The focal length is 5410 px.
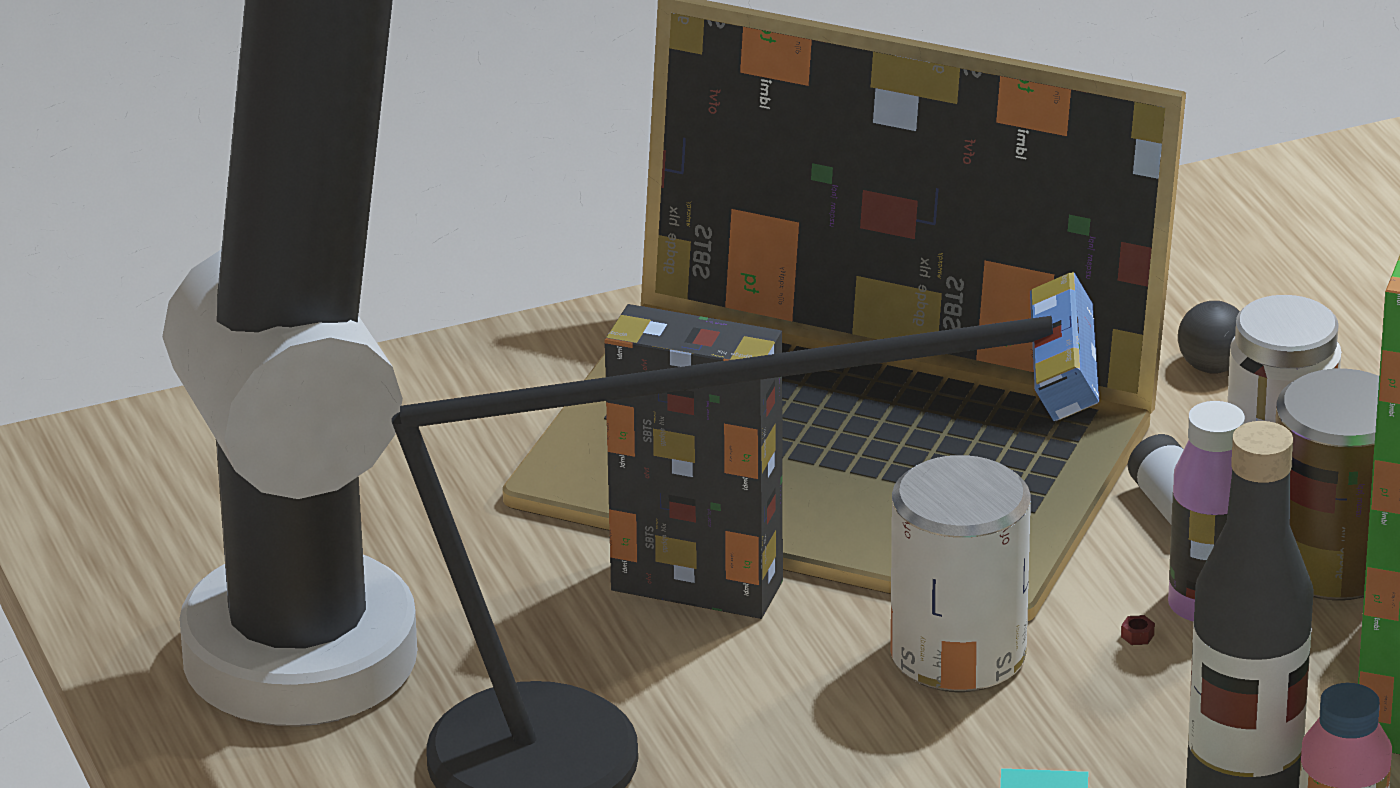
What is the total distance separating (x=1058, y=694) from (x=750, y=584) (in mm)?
182

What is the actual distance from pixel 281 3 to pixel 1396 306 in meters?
0.579

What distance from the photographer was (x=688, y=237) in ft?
10.490

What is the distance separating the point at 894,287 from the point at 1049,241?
103 mm

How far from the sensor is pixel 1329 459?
9.619 feet

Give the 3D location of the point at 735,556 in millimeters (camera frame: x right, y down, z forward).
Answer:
(19, 89, 2960)

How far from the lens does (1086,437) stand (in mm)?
3102

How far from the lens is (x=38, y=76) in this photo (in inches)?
201.69

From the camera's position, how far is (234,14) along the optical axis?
205.40 inches

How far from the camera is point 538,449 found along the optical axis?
3098 mm

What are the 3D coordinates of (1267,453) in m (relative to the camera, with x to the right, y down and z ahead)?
(0.283, 0.030, 2.698)

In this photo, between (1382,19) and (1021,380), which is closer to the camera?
(1021,380)

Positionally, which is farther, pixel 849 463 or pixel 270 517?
pixel 849 463

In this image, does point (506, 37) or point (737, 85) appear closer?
point (737, 85)

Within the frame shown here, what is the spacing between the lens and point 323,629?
2.900 m

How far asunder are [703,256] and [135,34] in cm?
207.9

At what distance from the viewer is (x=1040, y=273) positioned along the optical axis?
311.9cm

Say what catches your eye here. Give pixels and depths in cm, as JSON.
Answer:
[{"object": "bottle", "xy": [1251, 629], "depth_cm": 273.9}, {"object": "box", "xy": [695, 467], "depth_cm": 293.6}]
